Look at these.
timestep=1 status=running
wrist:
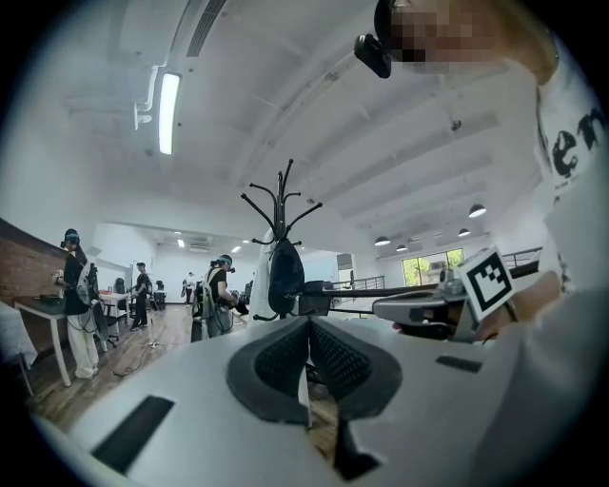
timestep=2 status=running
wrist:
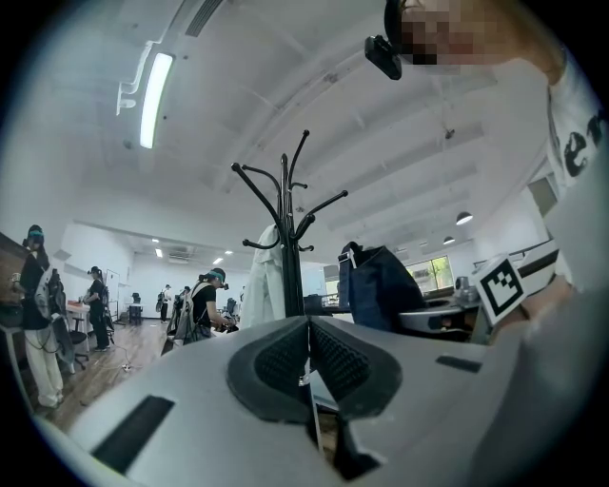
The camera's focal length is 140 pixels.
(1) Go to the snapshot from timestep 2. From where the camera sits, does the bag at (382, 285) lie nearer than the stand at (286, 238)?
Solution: yes
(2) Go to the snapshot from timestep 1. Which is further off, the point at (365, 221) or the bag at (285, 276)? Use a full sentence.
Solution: Of the point at (365, 221) and the bag at (285, 276), the one with the larger depth is the point at (365, 221).
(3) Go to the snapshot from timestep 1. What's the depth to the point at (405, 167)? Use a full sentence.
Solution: Seen from the camera, the point at (405, 167) lies at a depth of 2.99 m.
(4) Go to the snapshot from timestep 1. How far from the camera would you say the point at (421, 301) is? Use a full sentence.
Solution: The point at (421, 301) is at a depth of 0.15 m.
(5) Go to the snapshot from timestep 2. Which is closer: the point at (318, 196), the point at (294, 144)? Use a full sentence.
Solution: Between the point at (318, 196) and the point at (294, 144), the one more in the foreground is the point at (294, 144).
